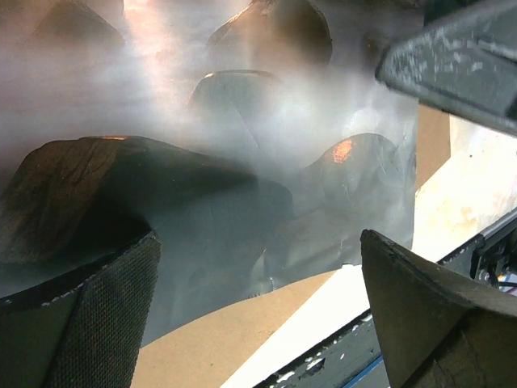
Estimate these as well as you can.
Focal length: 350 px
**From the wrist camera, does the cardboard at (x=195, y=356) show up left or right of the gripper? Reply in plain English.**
From what I can see, left.

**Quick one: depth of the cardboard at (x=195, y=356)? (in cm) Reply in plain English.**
The camera is 19.0 cm from the cardboard at (x=195, y=356).

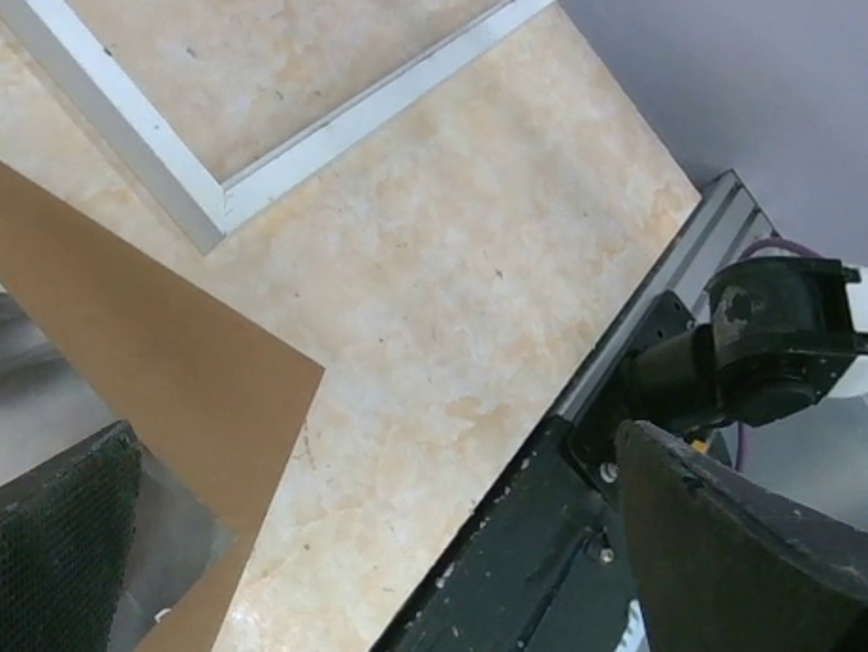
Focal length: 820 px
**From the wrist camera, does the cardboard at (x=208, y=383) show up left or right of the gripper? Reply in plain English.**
From what I can see, left.

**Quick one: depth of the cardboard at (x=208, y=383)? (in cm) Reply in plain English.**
The camera is 39.5 cm from the cardboard at (x=208, y=383).

